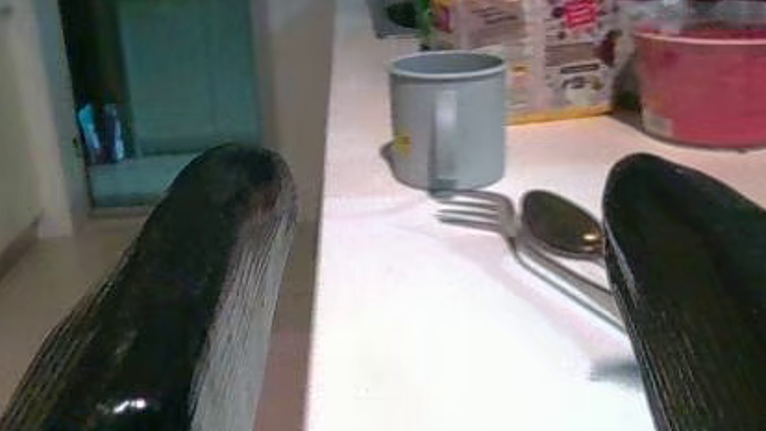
Measured across, the grey mug comes to 7.1 cm.
The fork has a depth from the camera of 44.3 cm.
The range from the camera to the grey mug is 45.5 cm.
